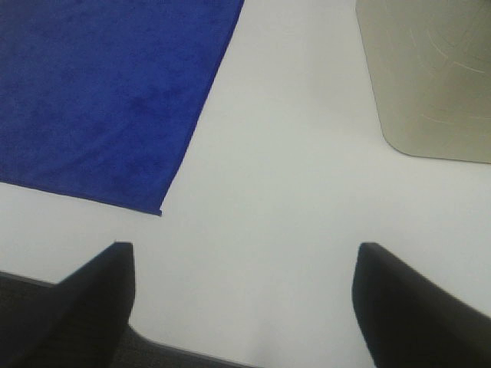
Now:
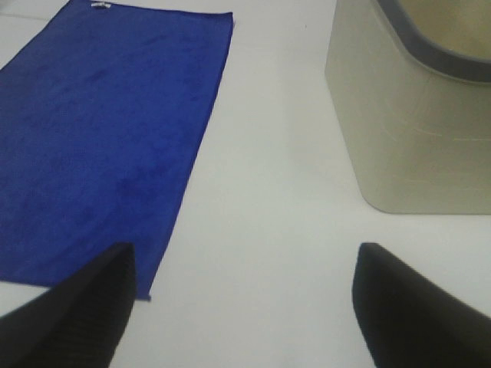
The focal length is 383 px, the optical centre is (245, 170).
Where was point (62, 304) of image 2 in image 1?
on the gripper
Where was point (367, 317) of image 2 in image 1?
on the gripper
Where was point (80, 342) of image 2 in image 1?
on the gripper
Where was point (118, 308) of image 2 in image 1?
on the gripper
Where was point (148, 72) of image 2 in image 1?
out of view
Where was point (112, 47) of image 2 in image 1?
out of view
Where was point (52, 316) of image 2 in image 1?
on the gripper
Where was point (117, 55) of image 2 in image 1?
out of view
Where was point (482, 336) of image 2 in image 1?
on the gripper
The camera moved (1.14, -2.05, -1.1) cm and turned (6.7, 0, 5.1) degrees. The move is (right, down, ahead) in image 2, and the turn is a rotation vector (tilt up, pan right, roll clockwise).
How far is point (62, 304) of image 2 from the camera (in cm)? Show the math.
Match in image 1: it moves with the camera, so can't triangulate
Depth ≈ 8.2 cm
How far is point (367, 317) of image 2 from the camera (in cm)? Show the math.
Match in image 1: it moves with the camera, so can't triangulate
Depth ≈ 11.7 cm
